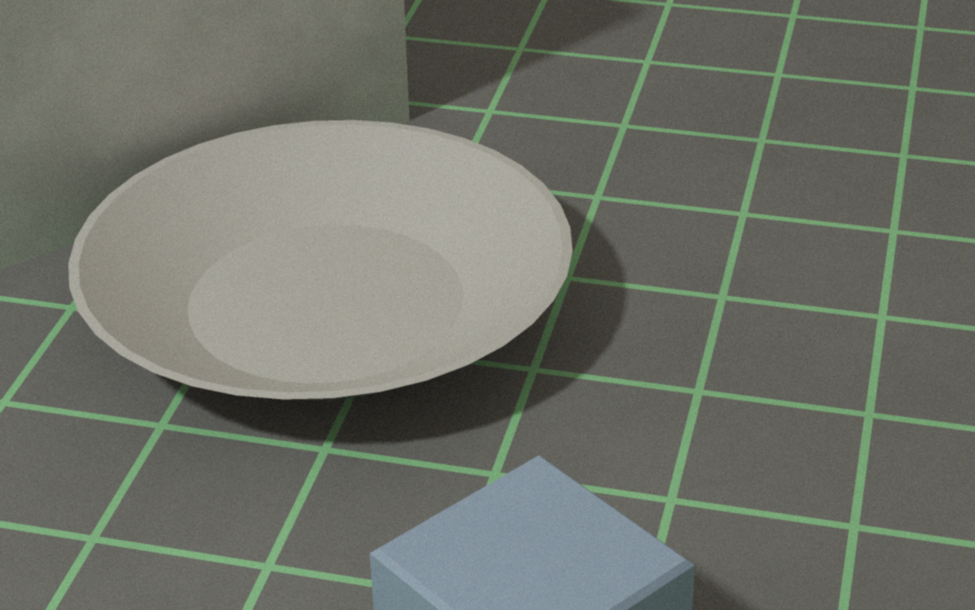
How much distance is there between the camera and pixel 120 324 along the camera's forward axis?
55.7 centimetres

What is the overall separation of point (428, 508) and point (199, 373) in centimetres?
7.8

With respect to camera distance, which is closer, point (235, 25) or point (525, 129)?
point (235, 25)

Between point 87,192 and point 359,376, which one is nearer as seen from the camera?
point 359,376

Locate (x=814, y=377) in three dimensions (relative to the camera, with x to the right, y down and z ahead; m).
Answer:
(0.095, 0.021, 0.562)

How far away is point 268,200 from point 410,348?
0.09 m

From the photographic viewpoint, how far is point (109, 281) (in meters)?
0.58

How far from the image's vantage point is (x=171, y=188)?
2.022 ft

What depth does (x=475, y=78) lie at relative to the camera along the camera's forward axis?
0.71 m

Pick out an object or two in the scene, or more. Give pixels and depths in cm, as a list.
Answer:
- plate (320,259): 60.9 cm

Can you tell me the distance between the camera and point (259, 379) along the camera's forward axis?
1.824 feet

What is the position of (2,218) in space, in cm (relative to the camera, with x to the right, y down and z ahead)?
(-15.1, -2.7, 60.6)

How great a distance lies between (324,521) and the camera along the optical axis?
0.51 meters

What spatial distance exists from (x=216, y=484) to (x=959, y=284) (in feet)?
0.78

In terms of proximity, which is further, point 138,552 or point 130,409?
point 130,409

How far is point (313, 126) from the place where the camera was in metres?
0.64

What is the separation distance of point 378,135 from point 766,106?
5.80 inches

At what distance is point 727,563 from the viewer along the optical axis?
0.50 m
